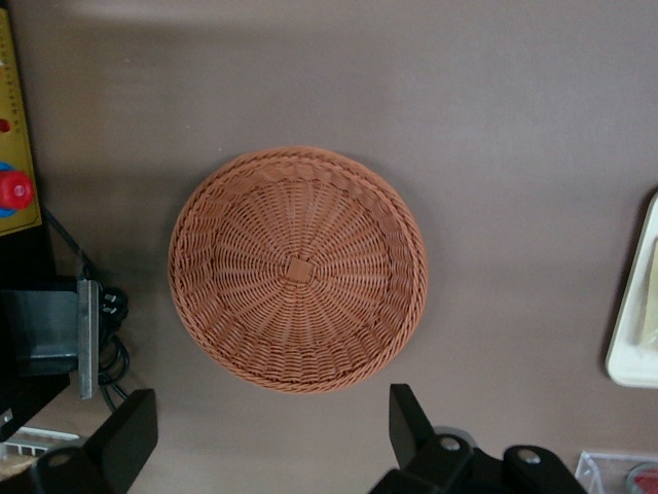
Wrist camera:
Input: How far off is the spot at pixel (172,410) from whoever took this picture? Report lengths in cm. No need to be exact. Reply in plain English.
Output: Along the camera's viewing axis, the spot at pixel (172,410) is 57 centimetres out.
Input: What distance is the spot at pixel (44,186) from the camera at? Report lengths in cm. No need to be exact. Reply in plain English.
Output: The spot at pixel (44,186) lies at roughly 48 centimetres from the camera.
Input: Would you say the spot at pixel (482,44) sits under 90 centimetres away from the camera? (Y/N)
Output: Y.
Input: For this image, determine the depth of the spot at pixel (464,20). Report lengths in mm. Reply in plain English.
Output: The camera is separated from the spot at pixel (464,20) by 418 millimetres.
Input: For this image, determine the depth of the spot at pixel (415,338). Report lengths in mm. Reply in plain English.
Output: In camera coordinates, the spot at pixel (415,338) has a depth of 522 millimetres.
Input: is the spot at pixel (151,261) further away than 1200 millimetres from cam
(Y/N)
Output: N.
